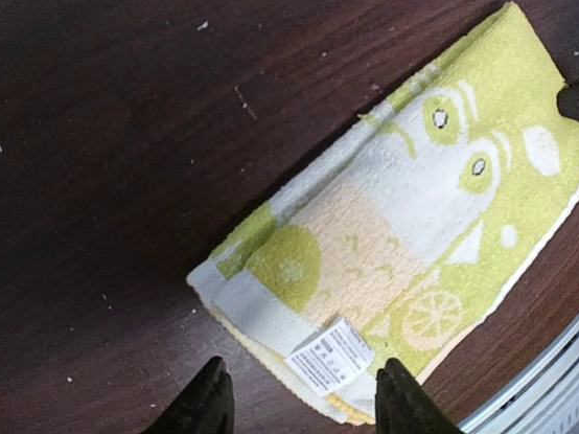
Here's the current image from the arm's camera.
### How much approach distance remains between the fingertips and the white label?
0.042 m

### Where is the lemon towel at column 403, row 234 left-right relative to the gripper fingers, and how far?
0.046 m right

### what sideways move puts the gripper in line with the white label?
0.014 m right

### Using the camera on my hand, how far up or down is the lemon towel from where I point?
0.005 m up

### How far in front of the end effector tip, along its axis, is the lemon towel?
0.072 m

